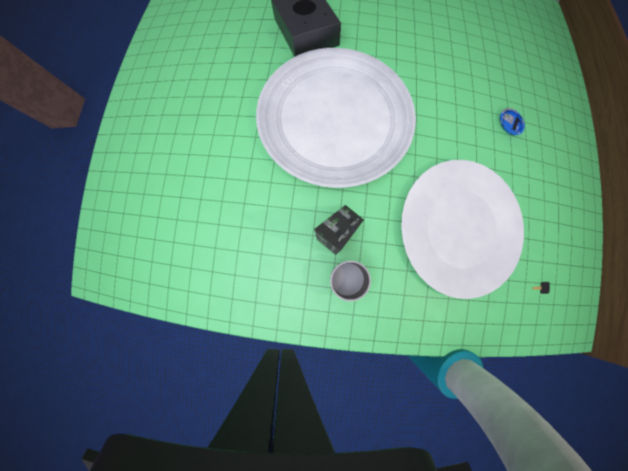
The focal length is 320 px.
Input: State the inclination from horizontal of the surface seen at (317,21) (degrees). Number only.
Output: 0
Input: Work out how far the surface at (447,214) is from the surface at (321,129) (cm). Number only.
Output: 26
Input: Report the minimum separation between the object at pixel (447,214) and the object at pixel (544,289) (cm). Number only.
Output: 7
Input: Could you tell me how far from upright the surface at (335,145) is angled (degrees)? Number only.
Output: 90
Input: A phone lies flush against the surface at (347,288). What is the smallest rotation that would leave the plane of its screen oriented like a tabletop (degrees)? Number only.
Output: 0
